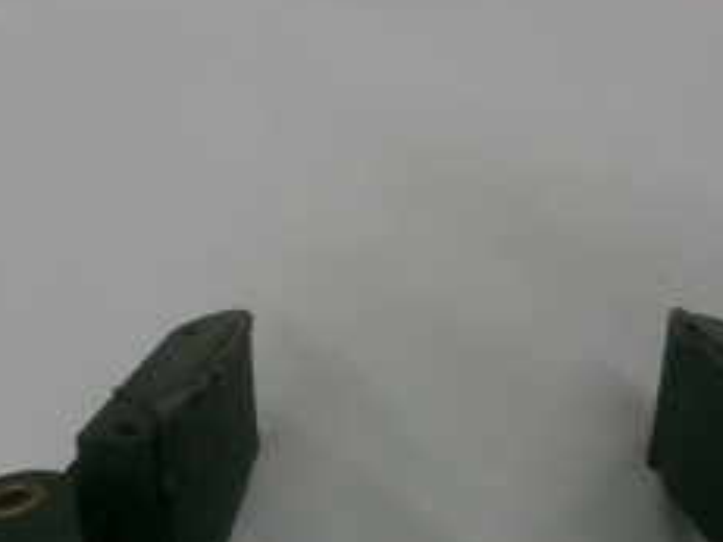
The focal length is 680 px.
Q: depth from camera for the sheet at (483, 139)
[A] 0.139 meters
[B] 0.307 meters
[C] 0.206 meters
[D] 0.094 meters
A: [A]
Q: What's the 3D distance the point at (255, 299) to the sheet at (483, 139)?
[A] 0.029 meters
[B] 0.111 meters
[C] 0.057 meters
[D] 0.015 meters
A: [C]
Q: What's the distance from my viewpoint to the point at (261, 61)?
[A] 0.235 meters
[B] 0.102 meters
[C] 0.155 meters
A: [C]
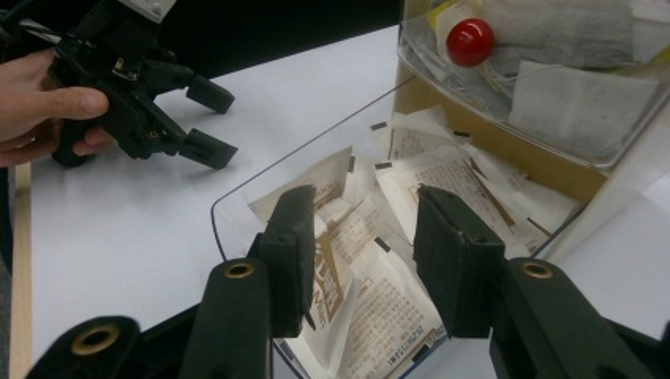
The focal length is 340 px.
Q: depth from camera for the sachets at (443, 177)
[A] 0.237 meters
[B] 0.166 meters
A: [B]
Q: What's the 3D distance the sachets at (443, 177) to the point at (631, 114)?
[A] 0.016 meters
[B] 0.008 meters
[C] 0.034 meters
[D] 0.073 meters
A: [D]
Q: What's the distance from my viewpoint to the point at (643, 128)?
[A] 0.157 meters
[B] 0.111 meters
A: [B]
